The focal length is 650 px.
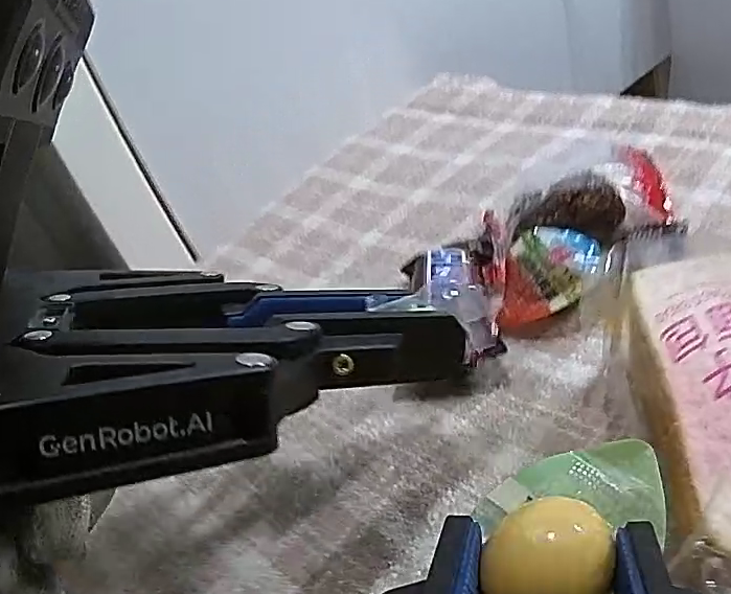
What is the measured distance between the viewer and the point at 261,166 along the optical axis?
0.414 metres

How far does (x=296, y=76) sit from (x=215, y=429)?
343mm

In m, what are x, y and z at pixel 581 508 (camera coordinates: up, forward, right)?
(-0.039, 0.110, 0.039)

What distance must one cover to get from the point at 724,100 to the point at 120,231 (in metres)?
0.677

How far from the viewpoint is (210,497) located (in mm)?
225

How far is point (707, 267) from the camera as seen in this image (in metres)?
0.168

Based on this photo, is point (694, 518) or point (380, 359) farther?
point (380, 359)

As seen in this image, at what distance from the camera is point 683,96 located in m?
0.714

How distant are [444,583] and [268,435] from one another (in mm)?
43

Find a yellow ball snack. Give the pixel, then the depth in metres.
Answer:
[547, 563], 0.103 metres

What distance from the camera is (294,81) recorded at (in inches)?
16.23

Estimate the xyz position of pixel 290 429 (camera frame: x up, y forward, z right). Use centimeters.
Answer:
(-4.8, 23.5, -2.9)

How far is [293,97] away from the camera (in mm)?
415

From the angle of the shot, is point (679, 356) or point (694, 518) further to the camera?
point (679, 356)

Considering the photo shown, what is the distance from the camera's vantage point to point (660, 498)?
0.394ft

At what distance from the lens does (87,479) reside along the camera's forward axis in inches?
4.03

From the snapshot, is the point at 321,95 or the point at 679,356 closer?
the point at 679,356
